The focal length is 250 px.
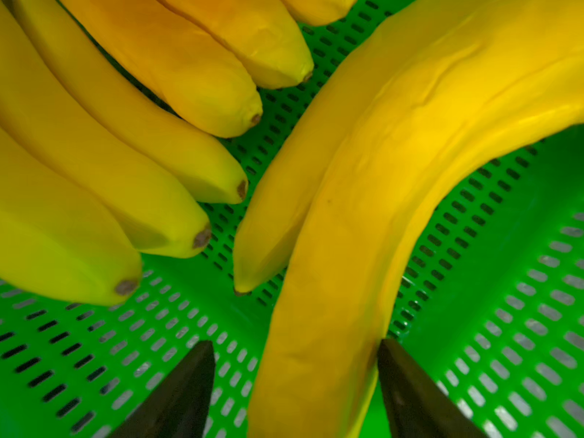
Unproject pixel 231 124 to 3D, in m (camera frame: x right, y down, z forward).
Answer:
(-0.027, -0.040, 0.109)

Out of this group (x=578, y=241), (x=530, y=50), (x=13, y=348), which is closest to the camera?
(x=530, y=50)

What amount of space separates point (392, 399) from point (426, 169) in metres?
0.069

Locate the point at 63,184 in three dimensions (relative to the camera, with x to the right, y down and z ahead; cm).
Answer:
(-7.6, -1.1, 8.2)

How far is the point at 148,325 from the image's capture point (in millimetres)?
114

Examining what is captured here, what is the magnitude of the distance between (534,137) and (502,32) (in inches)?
1.30

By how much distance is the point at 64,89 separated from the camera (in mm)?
102

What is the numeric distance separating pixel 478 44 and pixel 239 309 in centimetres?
14.5

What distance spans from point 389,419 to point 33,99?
169mm

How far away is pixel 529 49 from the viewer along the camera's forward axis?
0.210ft

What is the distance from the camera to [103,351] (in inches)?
3.88

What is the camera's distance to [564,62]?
2.48 inches

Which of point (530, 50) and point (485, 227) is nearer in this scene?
point (530, 50)

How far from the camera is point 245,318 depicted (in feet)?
0.460

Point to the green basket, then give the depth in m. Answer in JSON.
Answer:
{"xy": [545, 303], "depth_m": 0.121}

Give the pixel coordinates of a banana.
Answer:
[354,227]

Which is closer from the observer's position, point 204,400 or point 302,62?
point 204,400

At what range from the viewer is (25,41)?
0.319ft

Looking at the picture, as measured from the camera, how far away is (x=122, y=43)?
0.346 feet
